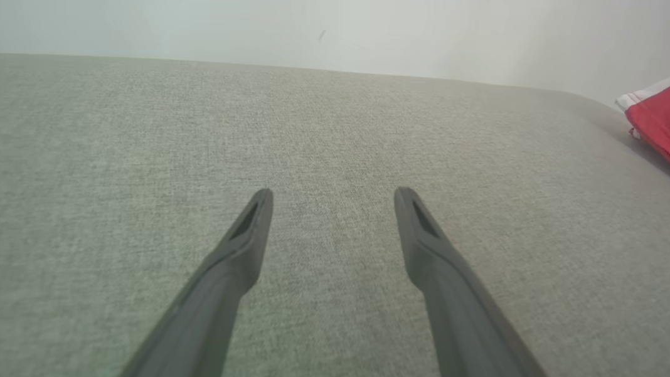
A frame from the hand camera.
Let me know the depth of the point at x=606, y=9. Looks like 23.8 in.
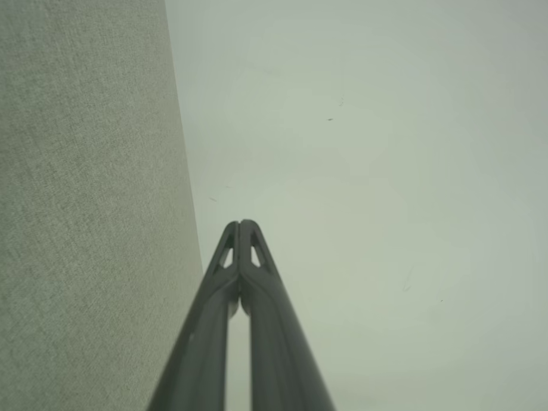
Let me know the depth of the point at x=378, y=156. Looks like 20.5 in.
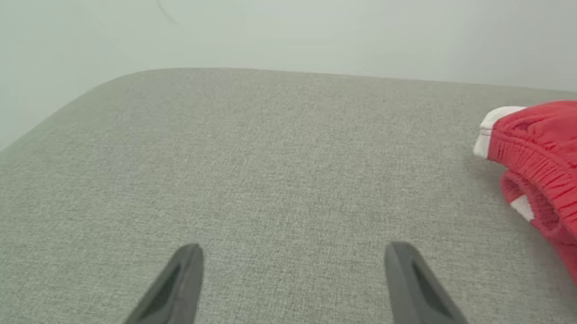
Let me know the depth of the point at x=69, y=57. Looks like 28.8 in.
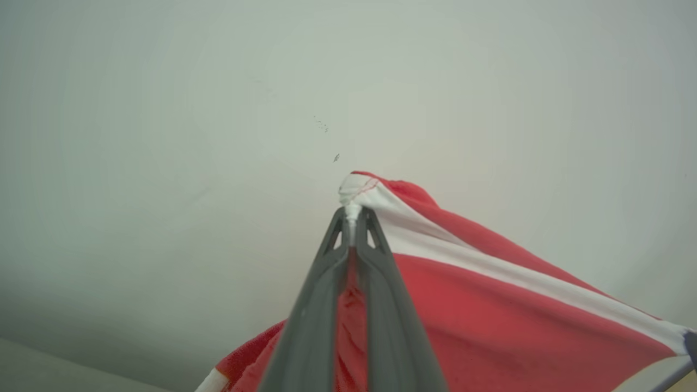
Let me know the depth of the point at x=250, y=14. Looks like 11.3 in.
